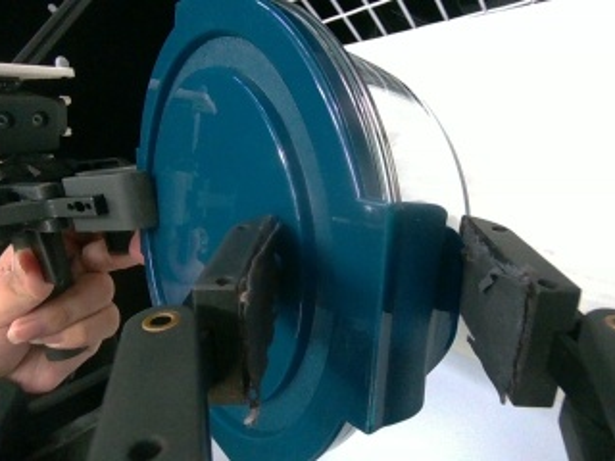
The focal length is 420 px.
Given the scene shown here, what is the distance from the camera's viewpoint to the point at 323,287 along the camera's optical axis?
9.3 cm

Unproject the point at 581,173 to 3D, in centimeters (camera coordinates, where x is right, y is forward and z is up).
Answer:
(23.0, 34.0, 4.8)

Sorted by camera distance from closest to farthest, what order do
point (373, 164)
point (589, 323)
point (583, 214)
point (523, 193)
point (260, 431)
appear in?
1. point (589, 323)
2. point (373, 164)
3. point (260, 431)
4. point (583, 214)
5. point (523, 193)

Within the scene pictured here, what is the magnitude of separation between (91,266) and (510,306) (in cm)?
23.9

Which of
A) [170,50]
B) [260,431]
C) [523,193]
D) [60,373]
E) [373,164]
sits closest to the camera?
[373,164]

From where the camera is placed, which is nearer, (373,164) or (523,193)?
(373,164)

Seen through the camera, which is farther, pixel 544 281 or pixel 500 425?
pixel 500 425

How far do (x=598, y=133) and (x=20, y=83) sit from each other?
42.9 cm

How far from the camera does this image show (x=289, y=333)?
102mm

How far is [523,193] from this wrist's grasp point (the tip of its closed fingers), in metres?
0.312

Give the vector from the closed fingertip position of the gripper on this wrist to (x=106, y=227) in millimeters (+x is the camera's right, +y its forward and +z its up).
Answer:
(-99, 69, 8)

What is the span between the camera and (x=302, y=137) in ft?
0.308

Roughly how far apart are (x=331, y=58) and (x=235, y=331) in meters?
0.061

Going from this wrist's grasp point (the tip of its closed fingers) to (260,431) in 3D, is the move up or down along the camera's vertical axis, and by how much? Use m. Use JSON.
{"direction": "down", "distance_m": 0.059}

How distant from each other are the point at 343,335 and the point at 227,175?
2.56 inches

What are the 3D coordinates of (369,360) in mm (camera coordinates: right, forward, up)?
(13, 85, -26)

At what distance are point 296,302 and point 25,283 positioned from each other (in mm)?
176

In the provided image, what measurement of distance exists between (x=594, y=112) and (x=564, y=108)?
1.11 inches

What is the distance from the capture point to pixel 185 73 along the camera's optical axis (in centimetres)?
16.1

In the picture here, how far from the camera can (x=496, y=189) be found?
1.258 feet

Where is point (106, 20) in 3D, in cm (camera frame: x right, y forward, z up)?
(-49.6, 104.7, 52.1)

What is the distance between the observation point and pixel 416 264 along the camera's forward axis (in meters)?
0.082

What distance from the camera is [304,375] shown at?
104mm

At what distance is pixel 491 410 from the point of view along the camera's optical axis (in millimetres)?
301

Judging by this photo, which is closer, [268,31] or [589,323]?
[589,323]

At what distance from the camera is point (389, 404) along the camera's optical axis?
0.089 m

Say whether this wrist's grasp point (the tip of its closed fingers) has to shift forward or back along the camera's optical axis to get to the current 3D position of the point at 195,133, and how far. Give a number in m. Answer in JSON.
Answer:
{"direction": "forward", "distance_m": 0.044}
